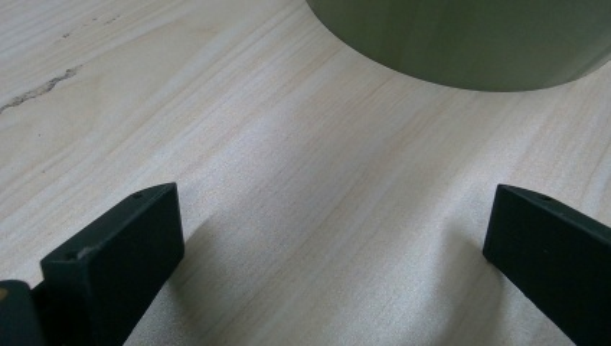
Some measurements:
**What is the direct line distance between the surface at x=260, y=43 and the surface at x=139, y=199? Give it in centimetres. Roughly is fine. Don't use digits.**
nine centimetres

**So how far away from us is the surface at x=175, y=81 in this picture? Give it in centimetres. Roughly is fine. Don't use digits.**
thirteen centimetres

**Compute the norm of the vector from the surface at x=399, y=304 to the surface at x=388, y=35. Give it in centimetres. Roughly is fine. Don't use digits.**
nine centimetres

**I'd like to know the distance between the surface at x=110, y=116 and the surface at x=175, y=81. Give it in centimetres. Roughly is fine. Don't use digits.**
three centimetres

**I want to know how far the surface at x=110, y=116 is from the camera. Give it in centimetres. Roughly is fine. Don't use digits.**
twelve centimetres

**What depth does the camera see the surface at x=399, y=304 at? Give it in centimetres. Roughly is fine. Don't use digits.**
nine centimetres

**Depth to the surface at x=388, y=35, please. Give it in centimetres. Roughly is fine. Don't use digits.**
twelve centimetres

